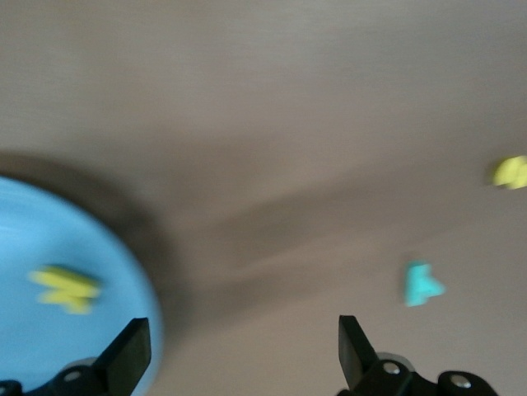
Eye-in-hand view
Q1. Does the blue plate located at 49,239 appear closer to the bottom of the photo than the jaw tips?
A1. No.

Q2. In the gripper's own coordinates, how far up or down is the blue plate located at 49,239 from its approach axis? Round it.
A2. 4 cm up.

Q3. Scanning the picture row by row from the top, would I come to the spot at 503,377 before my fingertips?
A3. No.

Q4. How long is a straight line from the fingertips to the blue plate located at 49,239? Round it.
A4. Roughly 13 cm.

